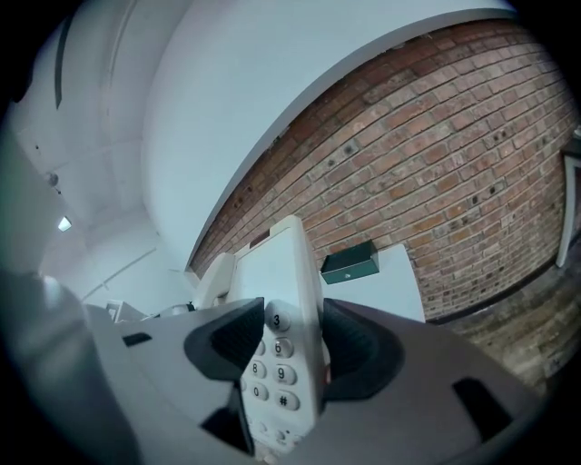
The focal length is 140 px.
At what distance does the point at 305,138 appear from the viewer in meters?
0.520

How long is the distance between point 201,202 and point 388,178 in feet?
3.502

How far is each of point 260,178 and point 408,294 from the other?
818 millimetres

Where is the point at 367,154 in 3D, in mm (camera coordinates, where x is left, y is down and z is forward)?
(-286, -298, 446)

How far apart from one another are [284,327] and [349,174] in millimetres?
571

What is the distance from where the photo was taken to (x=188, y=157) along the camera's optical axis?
2.365ft

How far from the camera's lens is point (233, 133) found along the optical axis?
1.648 ft

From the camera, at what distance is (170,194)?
3.630 feet

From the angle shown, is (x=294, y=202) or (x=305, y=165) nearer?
(x=305, y=165)

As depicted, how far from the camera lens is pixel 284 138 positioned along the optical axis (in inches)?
21.89

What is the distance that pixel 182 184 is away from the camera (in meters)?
0.896

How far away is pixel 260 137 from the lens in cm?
46.3

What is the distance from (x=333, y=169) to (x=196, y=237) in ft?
4.167

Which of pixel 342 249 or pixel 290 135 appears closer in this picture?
pixel 290 135

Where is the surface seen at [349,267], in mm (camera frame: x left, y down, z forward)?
(-231, 141, 526)

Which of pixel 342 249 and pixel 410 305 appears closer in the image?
pixel 410 305

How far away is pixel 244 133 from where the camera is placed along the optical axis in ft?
1.572
